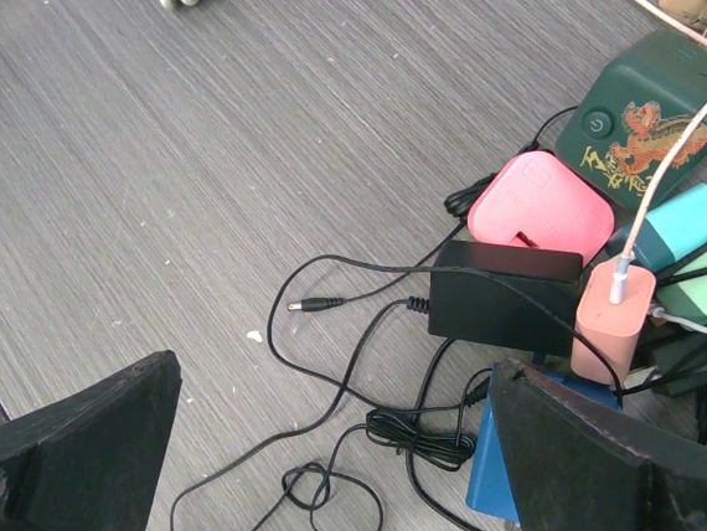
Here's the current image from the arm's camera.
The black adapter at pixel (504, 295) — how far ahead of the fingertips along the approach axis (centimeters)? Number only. 8.8
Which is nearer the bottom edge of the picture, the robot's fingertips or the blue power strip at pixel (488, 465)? the blue power strip at pixel (488, 465)
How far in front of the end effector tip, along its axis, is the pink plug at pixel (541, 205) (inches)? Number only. 5.3
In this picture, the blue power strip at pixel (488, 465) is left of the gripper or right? right
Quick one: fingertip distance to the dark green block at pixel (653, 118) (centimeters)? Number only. 18.7
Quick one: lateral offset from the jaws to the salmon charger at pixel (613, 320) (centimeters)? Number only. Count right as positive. 12.2
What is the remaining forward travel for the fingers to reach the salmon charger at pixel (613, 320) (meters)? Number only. 0.062
